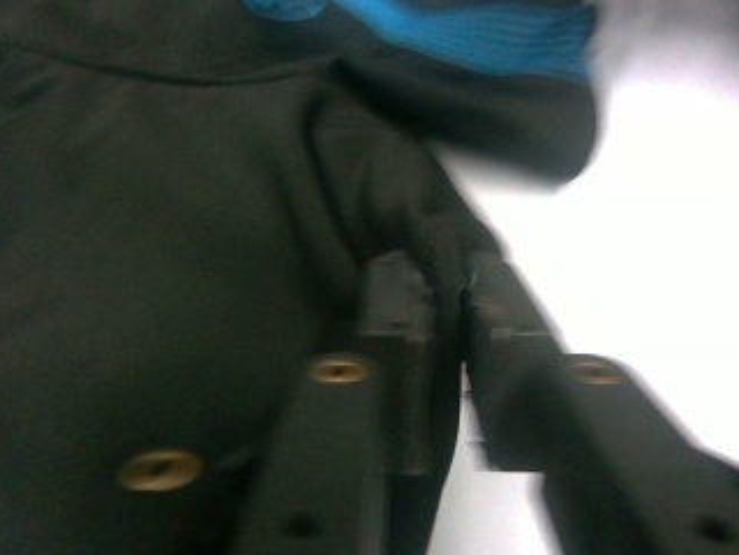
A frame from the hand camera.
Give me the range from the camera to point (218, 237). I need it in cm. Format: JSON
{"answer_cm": 17}
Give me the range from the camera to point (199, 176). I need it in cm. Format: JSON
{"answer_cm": 18}
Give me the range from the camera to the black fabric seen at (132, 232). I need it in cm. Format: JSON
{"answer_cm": 17}
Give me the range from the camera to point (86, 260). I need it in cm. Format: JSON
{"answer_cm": 17}
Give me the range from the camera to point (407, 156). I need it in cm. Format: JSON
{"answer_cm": 19}
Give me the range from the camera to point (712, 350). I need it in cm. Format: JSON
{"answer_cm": 17}
